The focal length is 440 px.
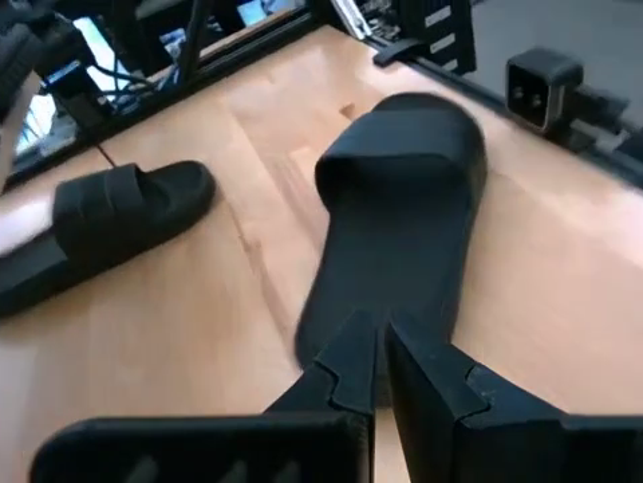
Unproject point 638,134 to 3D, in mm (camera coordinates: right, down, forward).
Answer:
(200, -67, 264)

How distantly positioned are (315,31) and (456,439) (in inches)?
26.80

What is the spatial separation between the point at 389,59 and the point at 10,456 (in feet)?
1.598

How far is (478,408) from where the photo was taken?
59 millimetres

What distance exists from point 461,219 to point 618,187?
0.340 feet

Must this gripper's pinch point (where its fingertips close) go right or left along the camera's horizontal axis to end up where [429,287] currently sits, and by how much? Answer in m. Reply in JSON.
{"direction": "right", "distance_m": 0.043}

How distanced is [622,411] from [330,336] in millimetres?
138

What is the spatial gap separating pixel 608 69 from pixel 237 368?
2.048 meters

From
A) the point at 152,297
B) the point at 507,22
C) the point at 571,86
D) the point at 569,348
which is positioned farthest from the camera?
the point at 507,22

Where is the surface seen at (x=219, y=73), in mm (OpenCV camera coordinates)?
(-148, -244, 636)

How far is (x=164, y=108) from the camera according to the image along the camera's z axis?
63.3cm

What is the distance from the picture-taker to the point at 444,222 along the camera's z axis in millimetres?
257

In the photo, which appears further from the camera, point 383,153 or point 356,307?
point 383,153

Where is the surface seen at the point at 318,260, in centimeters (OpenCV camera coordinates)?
(-0.2, 1.4, 31.2)

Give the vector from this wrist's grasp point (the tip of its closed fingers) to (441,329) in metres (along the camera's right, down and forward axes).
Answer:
(0.047, 0.024, 0.108)

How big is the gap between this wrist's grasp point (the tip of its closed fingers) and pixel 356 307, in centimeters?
12.7

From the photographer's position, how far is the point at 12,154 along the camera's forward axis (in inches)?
8.24

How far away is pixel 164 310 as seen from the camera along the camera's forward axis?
33.2 cm

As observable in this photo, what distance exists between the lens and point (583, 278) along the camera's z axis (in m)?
0.229

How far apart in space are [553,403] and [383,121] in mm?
199

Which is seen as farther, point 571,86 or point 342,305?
point 571,86

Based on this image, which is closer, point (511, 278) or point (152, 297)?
point (511, 278)

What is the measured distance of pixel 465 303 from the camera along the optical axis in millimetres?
244

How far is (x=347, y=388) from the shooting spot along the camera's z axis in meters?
0.065

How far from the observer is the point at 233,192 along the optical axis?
41.5 cm

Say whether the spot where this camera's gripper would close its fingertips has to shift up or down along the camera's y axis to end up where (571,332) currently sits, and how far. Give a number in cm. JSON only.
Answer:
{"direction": "down", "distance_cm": 2.5}

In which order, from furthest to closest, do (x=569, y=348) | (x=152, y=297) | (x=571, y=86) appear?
(x=152, y=297) > (x=571, y=86) > (x=569, y=348)
